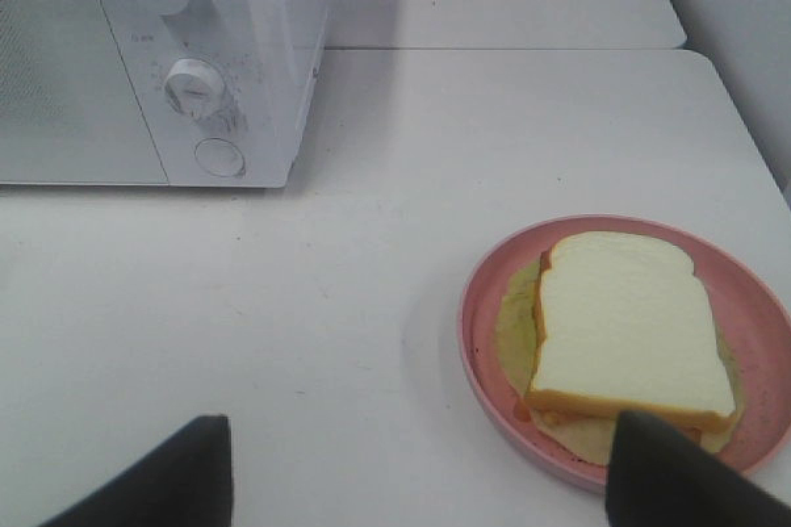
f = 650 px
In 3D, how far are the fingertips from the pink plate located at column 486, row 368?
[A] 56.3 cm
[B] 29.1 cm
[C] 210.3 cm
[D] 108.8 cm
B
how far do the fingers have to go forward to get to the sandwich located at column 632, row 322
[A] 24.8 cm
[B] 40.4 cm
A
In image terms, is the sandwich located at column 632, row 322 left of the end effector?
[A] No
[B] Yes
A
